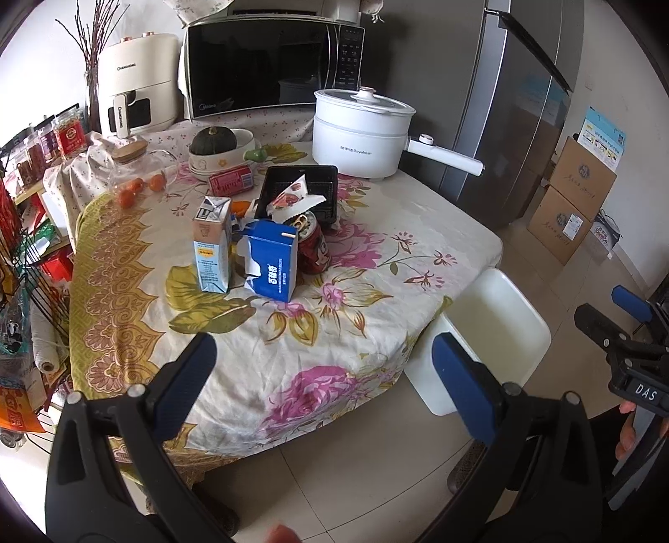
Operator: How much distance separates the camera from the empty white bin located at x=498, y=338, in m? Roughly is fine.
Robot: About 0.49 m.
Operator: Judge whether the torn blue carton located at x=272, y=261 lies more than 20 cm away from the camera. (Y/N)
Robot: Y
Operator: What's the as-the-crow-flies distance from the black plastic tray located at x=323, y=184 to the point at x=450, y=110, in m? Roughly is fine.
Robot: About 0.47 m, straight-line.
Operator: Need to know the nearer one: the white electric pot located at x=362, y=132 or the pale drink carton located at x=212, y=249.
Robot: That would be the pale drink carton.
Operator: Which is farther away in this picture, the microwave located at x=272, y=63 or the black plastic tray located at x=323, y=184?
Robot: It's the microwave.
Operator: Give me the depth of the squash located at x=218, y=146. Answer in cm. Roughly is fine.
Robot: The camera is 45 cm from the squash located at x=218, y=146.
